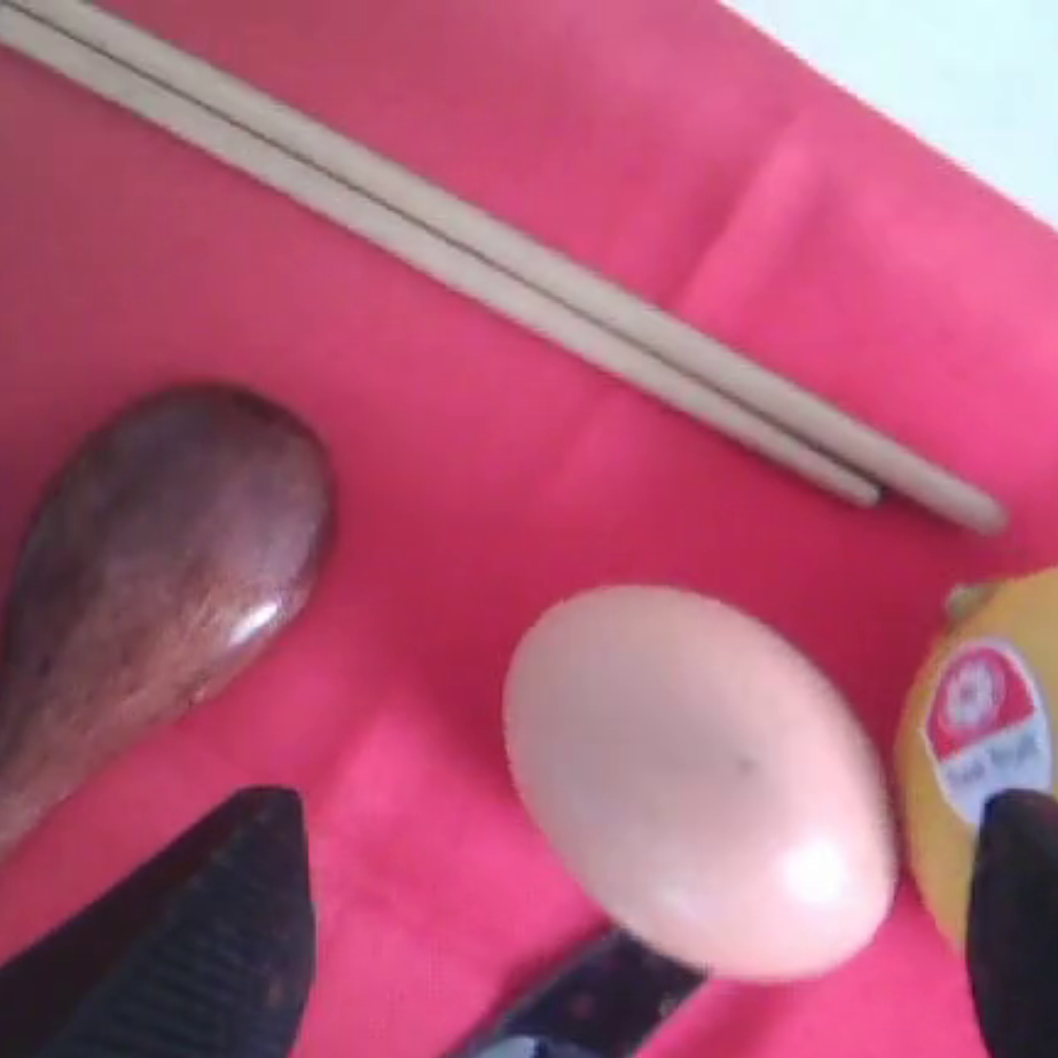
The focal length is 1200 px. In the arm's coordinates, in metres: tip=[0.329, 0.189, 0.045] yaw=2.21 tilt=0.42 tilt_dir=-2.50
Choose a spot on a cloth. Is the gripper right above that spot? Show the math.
Cloth: pixel (62, 263)
Where the gripper would land: (645, 833)
Gap right in the image ≈ -0.091 m
Gap up in the image ≈ 0.079 m
Image right, in the arm's axes = (cos(yaw), sin(yaw)) = (cos(2.21), sin(2.21)) = (-0.597, 0.803)
Image up, in the arm's axes = (-sin(yaw), cos(yaw)) = (-0.803, -0.597)
Move = gap right × image right + gap up × image up = -0.091 × (-0.597, 0.803) + 0.079 × (-0.803, -0.597) = (-0.009, -0.120) m
Target = tip + move = (0.329, 0.189) + (-0.009, -0.120) = (0.320, 0.069) m
Distance to move = √((-0.009)² + (-0.120)²) = 0.120 m
Lined up (within 0.02 m)? 0.120 ≥ 0.02, so no
